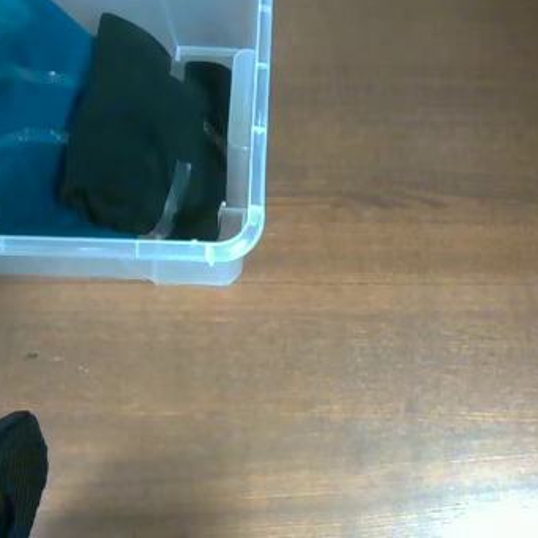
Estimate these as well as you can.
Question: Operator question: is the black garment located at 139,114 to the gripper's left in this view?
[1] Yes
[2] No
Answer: 1

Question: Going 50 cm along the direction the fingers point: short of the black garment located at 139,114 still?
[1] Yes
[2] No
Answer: 2

